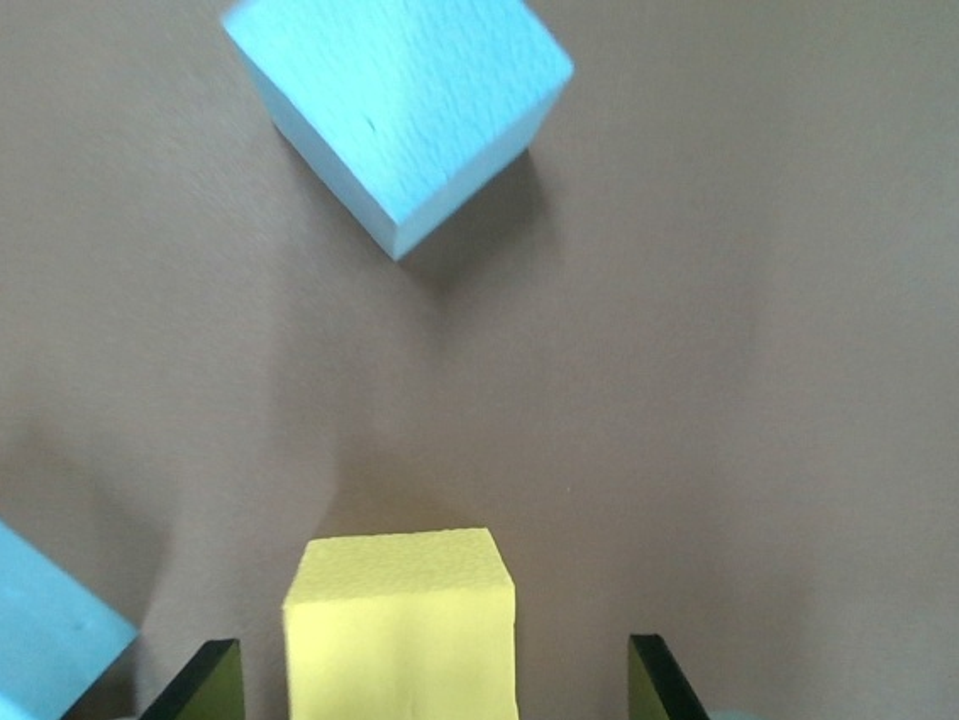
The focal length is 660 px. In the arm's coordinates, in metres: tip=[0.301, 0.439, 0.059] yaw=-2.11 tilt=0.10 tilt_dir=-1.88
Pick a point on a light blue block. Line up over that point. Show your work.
Light blue block: at (409, 100)
Where the gripper would land: (435, 647)
Offset right in the picture ≈ -0.003 m
Offset up in the picture ≈ 0.132 m
Picture right, in the arm's axes = (cos(yaw), sin(yaw)) = (cos(-2.11), sin(-2.11)) = (-0.513, -0.858)
Picture up, in the arm's axes = (-sin(yaw), cos(yaw)) = (0.858, -0.513)
Move = offset right × picture right + offset up × picture up = -0.003 × (-0.513, -0.858) + 0.132 × (0.858, -0.513) = (0.115, -0.065) m
New position = tip + move = (0.301, 0.439) + (0.115, -0.065) = (0.416, 0.374) m
Length of the move = √(0.115² + (-0.065)²) = 0.132 m
Lined up before the move (within 0.02 m)? 0.132 ≥ 0.02, so no
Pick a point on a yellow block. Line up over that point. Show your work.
Yellow block: at (400, 619)
Where the gripper would land: (435, 647)
Offset right in the picture ≈ -0.008 m
Offset up in the picture ≈ 0.010 m
Picture right, in the arm's axes = (cos(yaw), sin(yaw)) = (cos(-2.11), sin(-2.11)) = (-0.513, -0.858)
Picture up, in the arm's axes = (-sin(yaw), cos(yaw)) = (0.858, -0.513)
Move = offset right × picture right + offset up × picture up = -0.008 × (-0.513, -0.858) + 0.010 × (0.858, -0.513) = (0.013, 0.002) m
New position = tip + move = (0.301, 0.439) + (0.013, 0.002) = (0.314, 0.441) m
Length of the move = √(0.013² + 0.002²) = 0.013 m
Lined up before the move (within 0.02 m)? 0.013 < 0.02, so yes
